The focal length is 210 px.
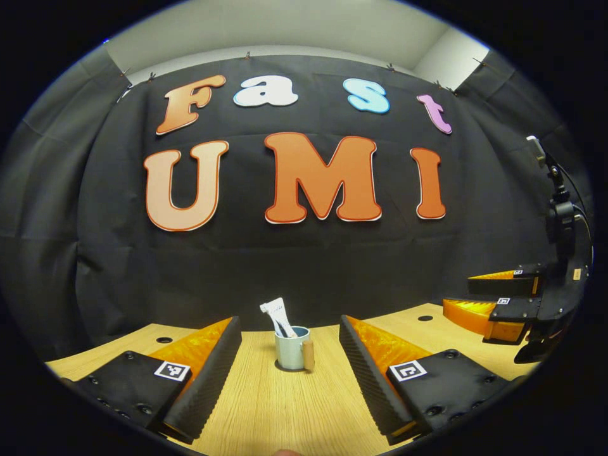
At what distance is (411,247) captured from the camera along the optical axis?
0.64m

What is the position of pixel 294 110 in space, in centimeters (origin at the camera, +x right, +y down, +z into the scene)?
(-2.7, -47.1, 60.3)

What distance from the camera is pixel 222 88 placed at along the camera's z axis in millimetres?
590

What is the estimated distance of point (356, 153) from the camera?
0.61 metres

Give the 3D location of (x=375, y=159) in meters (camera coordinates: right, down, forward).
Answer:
(0.248, -0.264, 0.628)

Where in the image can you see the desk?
(270, 405)

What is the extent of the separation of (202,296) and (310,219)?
1.445 feet

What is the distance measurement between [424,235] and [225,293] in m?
0.71

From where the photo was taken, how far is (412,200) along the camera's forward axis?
0.64m

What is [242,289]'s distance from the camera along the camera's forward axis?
577 mm

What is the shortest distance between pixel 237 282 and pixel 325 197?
398 millimetres

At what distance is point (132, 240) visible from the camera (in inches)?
20.86

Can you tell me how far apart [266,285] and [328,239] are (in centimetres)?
24.9

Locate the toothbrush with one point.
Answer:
(280,328)

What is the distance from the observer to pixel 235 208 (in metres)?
0.57

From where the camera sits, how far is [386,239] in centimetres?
63.4
